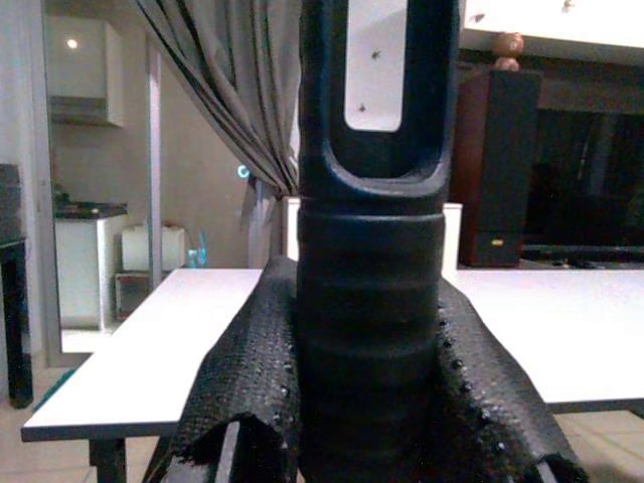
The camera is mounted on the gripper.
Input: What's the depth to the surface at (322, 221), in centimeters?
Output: 6.1
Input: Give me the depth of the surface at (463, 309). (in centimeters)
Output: 7.4
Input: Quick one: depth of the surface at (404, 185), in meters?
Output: 0.061
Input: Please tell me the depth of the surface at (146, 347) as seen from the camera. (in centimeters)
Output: 57.0
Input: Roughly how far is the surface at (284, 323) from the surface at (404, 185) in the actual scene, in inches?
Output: 1.2
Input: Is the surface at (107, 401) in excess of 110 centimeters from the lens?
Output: No
